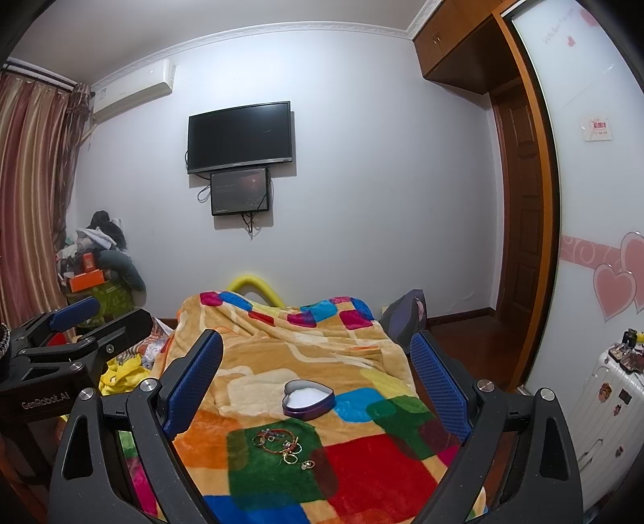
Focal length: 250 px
What's the z-distance of the spot at <424, 187> from the camera (feet)?
5.3 feet
which one closer to camera, the spot at <210, 421> or the spot at <223, 67>?
The spot at <210, 421>
distance camera the spot at <456, 346>
In feet, please.
5.0 feet
How far from the camera would you say the spot at <265, 316> is (feet)?
3.2 feet
